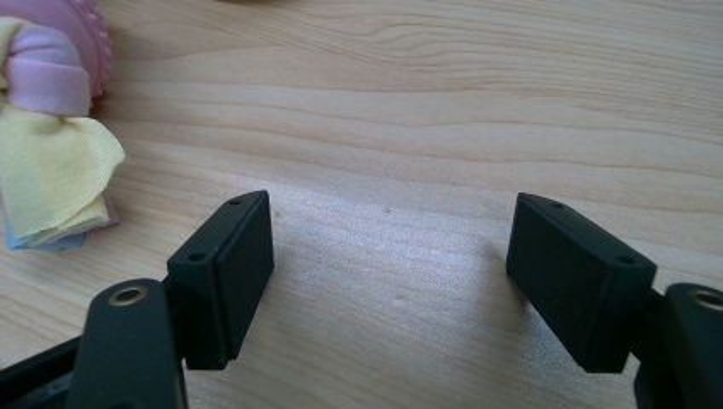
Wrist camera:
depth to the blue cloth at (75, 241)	10.3 cm
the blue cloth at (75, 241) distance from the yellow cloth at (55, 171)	2.3 cm
